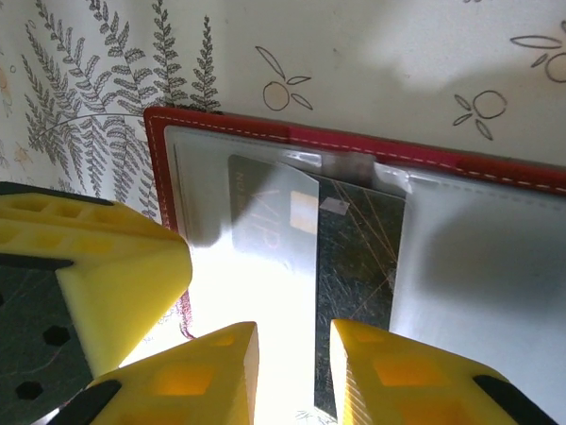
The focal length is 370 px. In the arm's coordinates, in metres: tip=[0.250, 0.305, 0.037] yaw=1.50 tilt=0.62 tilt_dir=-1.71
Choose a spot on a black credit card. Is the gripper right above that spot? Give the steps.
Black credit card: pixel (358, 254)
Going straight down, the gripper lands at: (332, 298)
Offset right in the picture ≈ 0.007 m
Offset up in the picture ≈ 0.016 m
Picture right, in the arm's axes = (cos(yaw), sin(yaw)) = (cos(1.50), sin(1.50)) = (0.071, 0.997)
Picture up, in the arm's axes = (-sin(yaw), cos(yaw)) = (-0.997, 0.071)
Move = offset right · picture right + offset up · picture up = 0.007 · (0.071, 0.997) + 0.016 · (-0.997, 0.071) = (-0.015, 0.008) m
Goal = tip + move = (0.250, 0.305) + (-0.015, 0.008) = (0.235, 0.313) m
Length of the move = √((-0.015)² + 0.008²) = 0.017 m
Lined up (within 0.02 m)? 0.017 < 0.02, so yes
